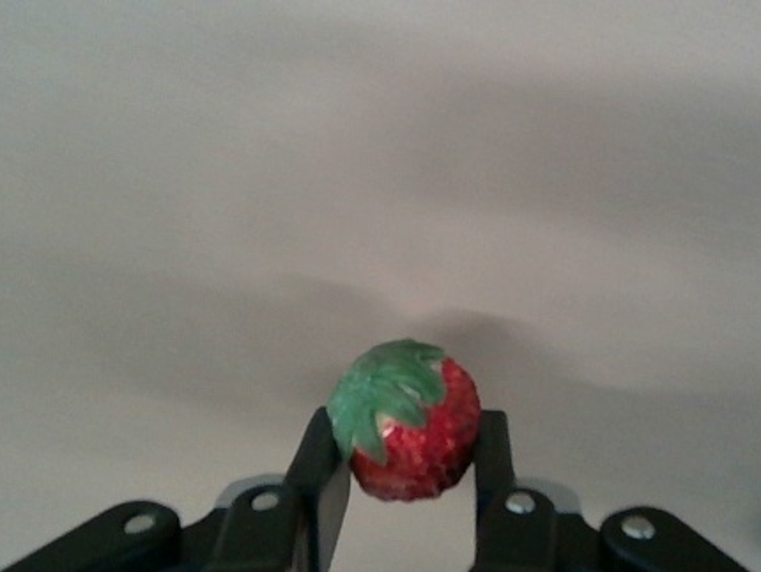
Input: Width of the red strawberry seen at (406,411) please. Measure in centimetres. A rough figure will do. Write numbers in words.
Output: Three centimetres.
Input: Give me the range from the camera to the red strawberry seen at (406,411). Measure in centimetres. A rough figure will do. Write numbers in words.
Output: Fourteen centimetres.
